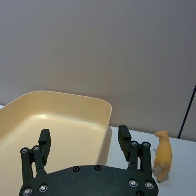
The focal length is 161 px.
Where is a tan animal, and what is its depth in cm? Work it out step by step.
Position in the image: (163, 154)
Endpoints: (161, 181), (164, 130)
Apparent size = √((164 − 161)² + (181 − 130)²) = 51 px
Physical size ≈ 10.2 cm
Distance from the camera = focal length × physical size ÷ apparent size = 161 × 10.2 ÷ 51 = 32.2 cm
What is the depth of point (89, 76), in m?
0.433
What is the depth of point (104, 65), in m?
0.410
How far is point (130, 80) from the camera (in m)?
0.407
